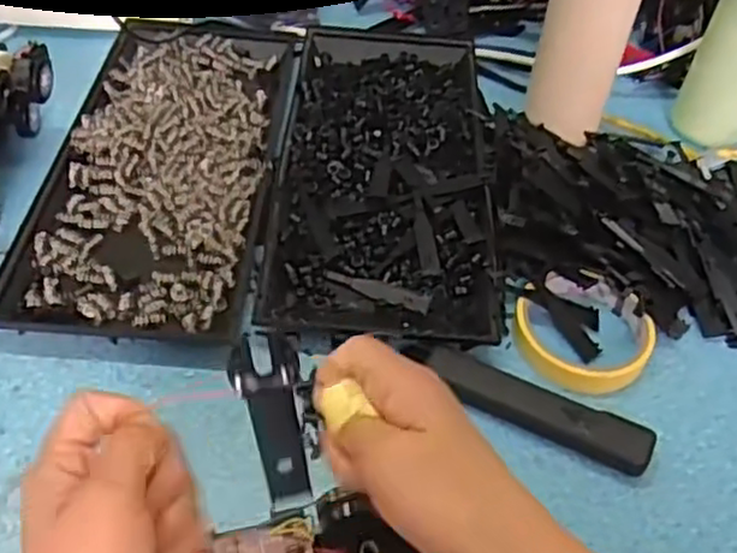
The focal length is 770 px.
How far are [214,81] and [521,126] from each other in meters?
0.259

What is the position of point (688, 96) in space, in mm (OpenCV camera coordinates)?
(271, -153, 650)

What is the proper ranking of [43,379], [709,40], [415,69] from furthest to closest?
[415,69]
[709,40]
[43,379]

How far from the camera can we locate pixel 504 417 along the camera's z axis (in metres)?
0.453

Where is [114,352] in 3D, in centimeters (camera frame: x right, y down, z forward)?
(-15.5, 4.7, 46.9)

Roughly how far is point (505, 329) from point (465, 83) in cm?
27.1

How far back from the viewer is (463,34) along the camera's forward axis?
0.732 meters

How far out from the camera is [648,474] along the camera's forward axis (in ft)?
1.443

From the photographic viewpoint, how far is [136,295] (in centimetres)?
49.0

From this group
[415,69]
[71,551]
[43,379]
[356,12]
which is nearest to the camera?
[71,551]

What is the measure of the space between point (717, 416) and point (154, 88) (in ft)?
1.581

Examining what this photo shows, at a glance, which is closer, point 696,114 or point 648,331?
point 648,331

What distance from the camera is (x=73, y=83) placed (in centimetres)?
66.7

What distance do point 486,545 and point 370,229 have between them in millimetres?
300

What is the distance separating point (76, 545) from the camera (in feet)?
0.825

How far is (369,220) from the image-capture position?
541 millimetres

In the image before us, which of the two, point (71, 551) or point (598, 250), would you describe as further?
point (598, 250)

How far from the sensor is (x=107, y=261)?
0.513m

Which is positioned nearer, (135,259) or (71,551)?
(71,551)

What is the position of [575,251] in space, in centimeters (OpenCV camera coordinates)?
(14.3, -1.7, 53.0)

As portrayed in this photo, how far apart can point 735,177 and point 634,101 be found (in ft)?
0.393

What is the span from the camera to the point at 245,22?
71.8cm

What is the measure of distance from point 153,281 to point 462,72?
354mm
